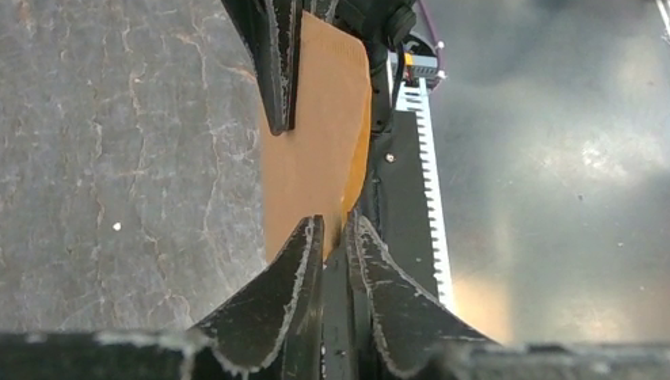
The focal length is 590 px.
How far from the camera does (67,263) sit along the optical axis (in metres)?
0.501

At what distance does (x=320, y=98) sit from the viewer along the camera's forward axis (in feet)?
0.526

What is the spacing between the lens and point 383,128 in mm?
619

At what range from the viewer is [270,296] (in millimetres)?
93

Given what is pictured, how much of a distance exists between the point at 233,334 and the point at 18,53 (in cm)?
60.2

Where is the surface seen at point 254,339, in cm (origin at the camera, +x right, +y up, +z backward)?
(-1.0, -1.9, -7.5)

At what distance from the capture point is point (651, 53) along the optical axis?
78.1 centimetres

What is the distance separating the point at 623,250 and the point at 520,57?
0.260m

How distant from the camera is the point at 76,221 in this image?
1.699 ft

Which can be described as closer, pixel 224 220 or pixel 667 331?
pixel 224 220

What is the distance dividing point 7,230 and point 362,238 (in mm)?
473

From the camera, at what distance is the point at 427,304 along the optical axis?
9.1 cm

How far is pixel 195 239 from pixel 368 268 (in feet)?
1.475

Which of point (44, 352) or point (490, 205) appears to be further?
point (490, 205)

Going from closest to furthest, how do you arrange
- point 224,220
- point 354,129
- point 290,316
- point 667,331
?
1. point 290,316
2. point 354,129
3. point 224,220
4. point 667,331

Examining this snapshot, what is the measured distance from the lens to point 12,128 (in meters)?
0.541

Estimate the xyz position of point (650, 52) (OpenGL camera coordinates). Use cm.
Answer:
(43.0, 18.8, -78.1)

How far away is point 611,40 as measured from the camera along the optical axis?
77.4 cm

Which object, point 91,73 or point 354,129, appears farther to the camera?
point 91,73

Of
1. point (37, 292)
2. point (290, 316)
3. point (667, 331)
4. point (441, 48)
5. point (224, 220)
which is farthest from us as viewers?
point (441, 48)

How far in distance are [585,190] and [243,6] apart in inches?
22.18

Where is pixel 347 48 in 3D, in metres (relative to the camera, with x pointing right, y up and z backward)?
(0.003, 0.035, -0.142)

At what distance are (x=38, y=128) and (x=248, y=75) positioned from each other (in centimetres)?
21.1
